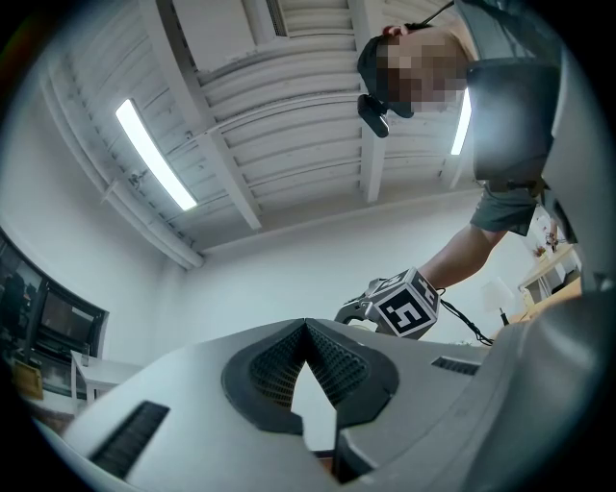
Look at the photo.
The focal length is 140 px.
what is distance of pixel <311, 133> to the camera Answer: 4.7 feet
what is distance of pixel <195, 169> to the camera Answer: 4.9 feet
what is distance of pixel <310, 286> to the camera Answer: 5.2 feet
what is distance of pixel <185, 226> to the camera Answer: 7.0 feet
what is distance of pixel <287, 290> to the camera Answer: 5.3 feet
